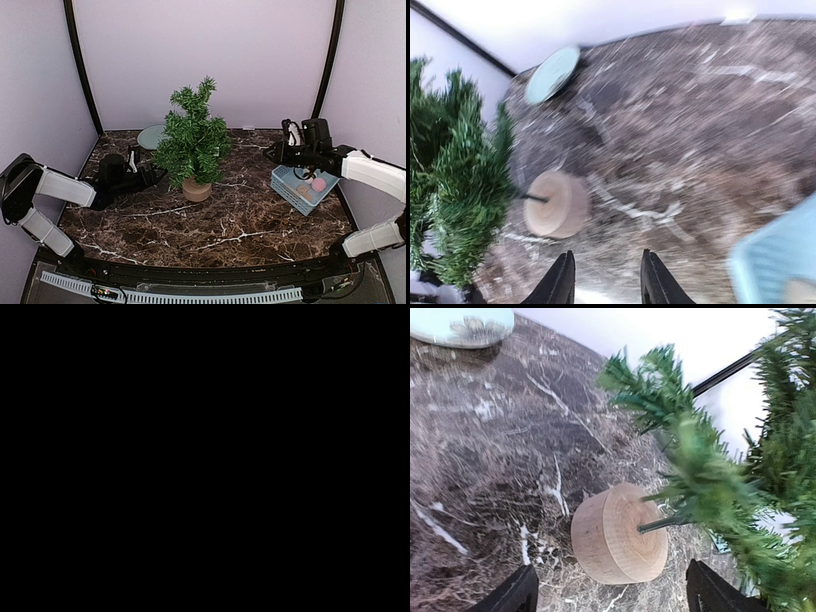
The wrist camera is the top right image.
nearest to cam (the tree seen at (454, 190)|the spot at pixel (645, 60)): The tree seen at (454, 190).
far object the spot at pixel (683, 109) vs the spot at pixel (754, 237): The spot at pixel (683, 109).
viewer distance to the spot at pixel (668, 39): 388mm.
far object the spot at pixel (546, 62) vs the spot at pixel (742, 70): The spot at pixel (546, 62).
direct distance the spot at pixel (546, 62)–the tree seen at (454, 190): 531mm.
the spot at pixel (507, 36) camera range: 608mm.
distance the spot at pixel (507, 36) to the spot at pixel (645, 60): 507mm.
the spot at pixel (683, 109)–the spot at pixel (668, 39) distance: 181mm.
